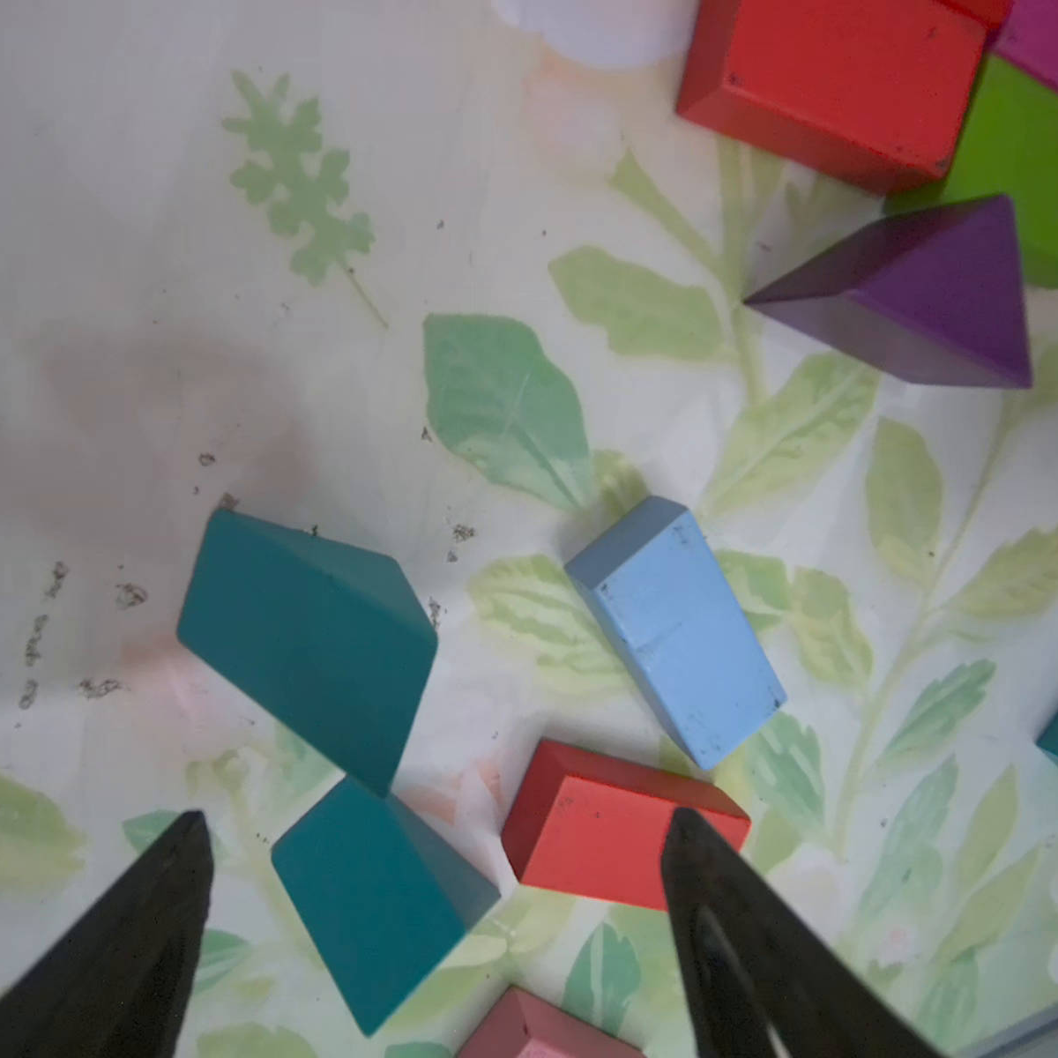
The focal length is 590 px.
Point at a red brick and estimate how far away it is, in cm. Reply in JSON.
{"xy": [606, 842], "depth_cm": 14.8}
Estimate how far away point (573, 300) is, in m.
0.132
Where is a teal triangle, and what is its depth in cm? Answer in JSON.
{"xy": [301, 633], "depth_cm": 10.8}
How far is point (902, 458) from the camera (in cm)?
16.4
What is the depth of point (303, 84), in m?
0.111
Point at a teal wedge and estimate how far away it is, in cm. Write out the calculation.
Position in the image: (376, 898)
Edges: (289, 829), (436, 965)
Size in pixels = sqrt((436 - 289)^2 + (965 - 829)^2) = 200 px
True size ≈ 4.3 cm
Depth = focal length * true size / size in pixels = 590 * 4.3 / 200 = 12.7 cm
